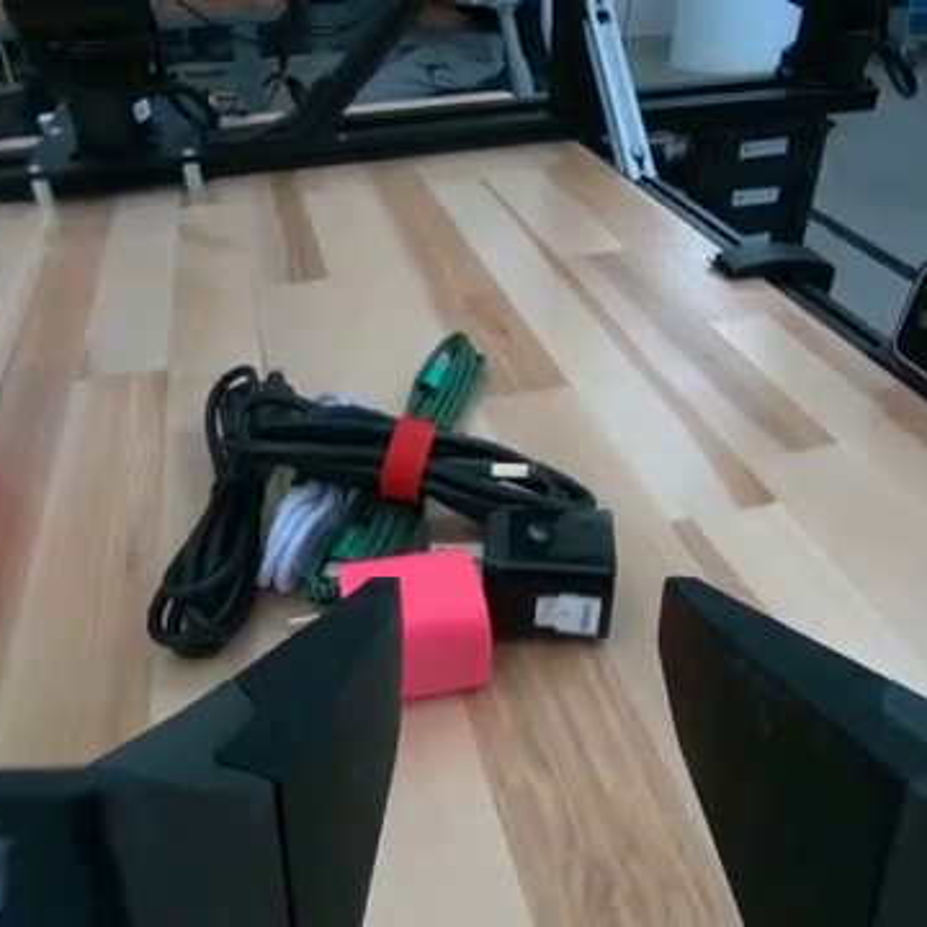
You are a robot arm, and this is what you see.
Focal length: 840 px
Distance from the fingertips to the red strap: 17.2 centimetres.
Taken left-right from the claw, the black adapter is located 1.5 centimetres to the right.
The remaining forward travel before the fingers are even with the black adapter is 12.0 centimetres.
